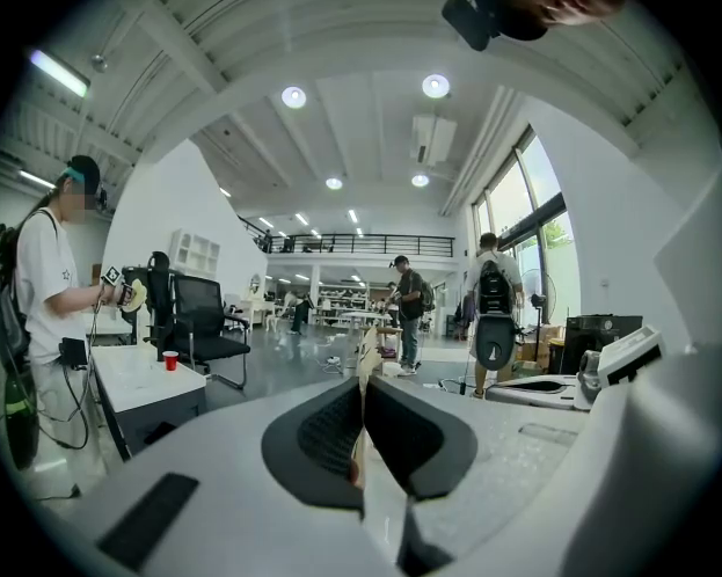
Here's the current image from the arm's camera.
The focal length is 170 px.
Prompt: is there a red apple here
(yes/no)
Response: no

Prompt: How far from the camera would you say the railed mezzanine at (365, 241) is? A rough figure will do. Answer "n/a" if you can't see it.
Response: 21 feet

